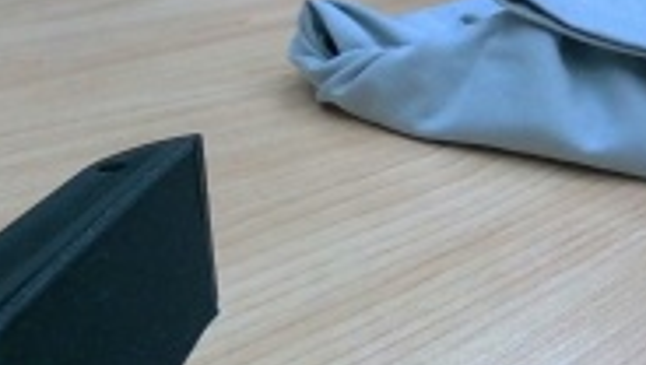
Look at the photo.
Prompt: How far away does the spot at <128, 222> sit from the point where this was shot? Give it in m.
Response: ~0.082 metres

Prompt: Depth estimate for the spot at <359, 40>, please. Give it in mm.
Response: ~282 millimetres

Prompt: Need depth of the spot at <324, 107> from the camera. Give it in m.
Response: ~0.297 metres

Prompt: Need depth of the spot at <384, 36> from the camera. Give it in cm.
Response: ~28.8 centimetres

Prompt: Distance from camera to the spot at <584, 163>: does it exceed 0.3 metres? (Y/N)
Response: N

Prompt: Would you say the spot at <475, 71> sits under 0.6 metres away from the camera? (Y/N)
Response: Y

